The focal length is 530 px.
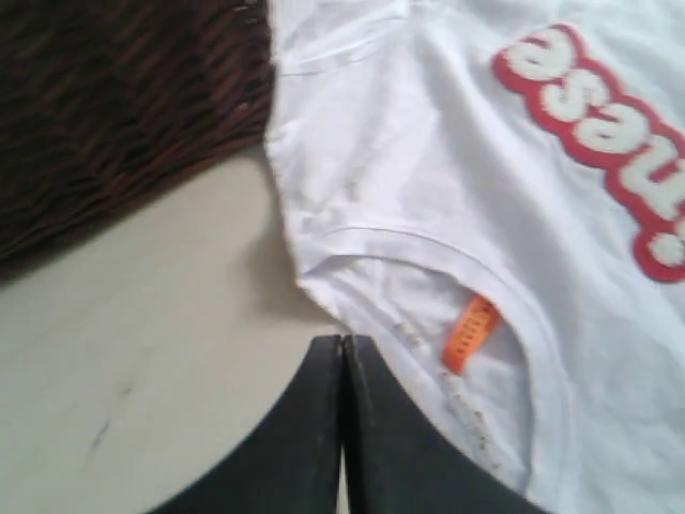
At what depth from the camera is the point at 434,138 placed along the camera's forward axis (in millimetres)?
358

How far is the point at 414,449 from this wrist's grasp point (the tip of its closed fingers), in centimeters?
4.7

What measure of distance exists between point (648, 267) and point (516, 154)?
0.333 feet

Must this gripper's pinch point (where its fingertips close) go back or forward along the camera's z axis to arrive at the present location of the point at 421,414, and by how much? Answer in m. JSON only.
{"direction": "back", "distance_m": 0.035}

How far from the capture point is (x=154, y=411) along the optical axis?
29.8 cm

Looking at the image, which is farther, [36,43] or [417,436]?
[36,43]

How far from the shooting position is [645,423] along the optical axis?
27.8 centimetres

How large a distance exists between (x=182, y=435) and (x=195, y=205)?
142 millimetres

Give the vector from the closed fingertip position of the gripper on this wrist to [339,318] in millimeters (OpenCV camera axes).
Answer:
(-2, 19, 193)

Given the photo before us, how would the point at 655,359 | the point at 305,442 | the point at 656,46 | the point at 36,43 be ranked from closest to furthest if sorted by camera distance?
the point at 305,442 < the point at 36,43 < the point at 655,359 < the point at 656,46

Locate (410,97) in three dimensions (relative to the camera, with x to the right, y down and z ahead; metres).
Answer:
(0.049, -0.095, 0.373)

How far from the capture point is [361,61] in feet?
1.276

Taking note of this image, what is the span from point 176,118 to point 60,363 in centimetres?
15.9

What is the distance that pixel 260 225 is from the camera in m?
0.341

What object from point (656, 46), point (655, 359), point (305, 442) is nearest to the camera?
point (305, 442)

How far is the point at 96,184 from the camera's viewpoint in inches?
11.85

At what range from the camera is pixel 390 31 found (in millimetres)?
398

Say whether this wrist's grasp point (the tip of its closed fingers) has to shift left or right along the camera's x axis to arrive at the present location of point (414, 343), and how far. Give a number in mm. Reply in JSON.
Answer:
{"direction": "right", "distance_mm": 41}

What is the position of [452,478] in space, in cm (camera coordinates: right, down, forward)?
(1.4, 3.0, 6.6)

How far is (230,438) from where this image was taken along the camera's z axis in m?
0.290

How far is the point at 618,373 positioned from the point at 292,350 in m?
0.179

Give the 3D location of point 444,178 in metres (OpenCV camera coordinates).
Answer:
(0.068, -0.036, 0.346)

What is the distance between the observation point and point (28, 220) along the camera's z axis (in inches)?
11.57

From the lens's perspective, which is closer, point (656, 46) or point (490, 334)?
point (490, 334)

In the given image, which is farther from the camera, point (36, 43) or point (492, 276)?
point (492, 276)

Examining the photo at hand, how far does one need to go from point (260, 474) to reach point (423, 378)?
9.47 inches

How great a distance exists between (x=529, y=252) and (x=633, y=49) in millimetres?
174
